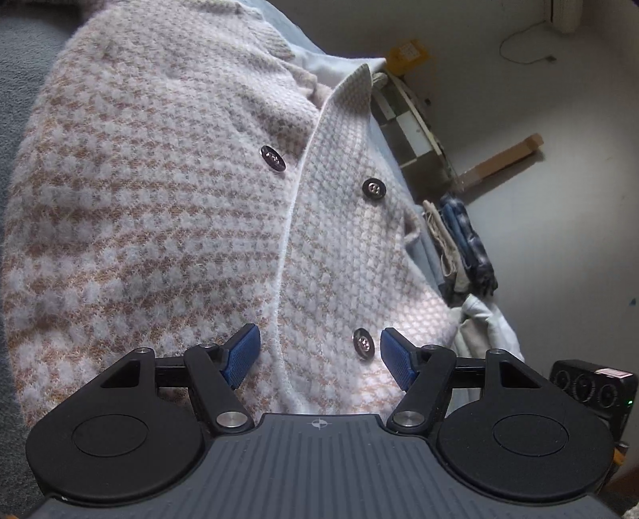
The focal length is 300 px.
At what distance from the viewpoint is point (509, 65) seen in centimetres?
147.9

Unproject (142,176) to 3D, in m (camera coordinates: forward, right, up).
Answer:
(0.125, -0.088, 0.042)

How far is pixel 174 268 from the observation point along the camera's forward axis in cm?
12.9

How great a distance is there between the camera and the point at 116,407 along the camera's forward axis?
5.5 cm

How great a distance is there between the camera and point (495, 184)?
161.0 cm

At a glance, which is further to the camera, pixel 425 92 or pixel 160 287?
pixel 425 92

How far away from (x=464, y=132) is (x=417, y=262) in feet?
5.23

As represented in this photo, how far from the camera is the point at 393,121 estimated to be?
58.46 inches

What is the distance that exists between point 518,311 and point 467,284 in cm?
126.7

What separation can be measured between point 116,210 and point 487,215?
1918 mm

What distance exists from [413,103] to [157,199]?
1.71 meters

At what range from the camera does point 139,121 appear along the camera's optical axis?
130 mm

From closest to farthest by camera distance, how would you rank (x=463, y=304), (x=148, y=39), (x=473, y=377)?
(x=473, y=377) < (x=148, y=39) < (x=463, y=304)

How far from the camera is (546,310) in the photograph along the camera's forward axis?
56.51 inches

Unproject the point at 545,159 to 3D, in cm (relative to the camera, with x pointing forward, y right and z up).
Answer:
(142.8, 143.1, 65.2)

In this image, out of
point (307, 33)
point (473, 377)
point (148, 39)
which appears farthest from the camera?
point (307, 33)

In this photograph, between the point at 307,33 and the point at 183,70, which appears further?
the point at 307,33

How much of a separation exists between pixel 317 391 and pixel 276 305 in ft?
0.19

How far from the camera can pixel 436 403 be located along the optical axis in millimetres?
66

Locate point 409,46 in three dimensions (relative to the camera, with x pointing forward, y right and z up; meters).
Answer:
(1.375, 0.521, 1.274)

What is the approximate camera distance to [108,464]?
0.04 m

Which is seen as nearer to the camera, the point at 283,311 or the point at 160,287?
the point at 160,287

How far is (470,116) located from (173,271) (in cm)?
210.3
